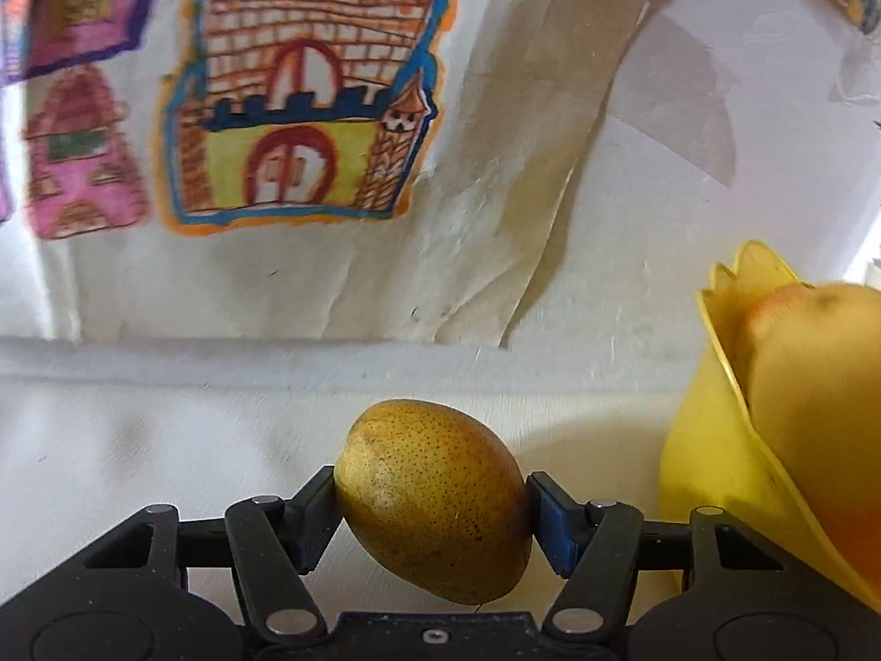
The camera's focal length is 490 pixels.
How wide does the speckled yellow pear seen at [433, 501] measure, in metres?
0.054m.
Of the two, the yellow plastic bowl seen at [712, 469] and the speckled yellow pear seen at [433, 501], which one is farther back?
The yellow plastic bowl.
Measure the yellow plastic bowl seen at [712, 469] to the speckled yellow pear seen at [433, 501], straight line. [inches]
3.6in.
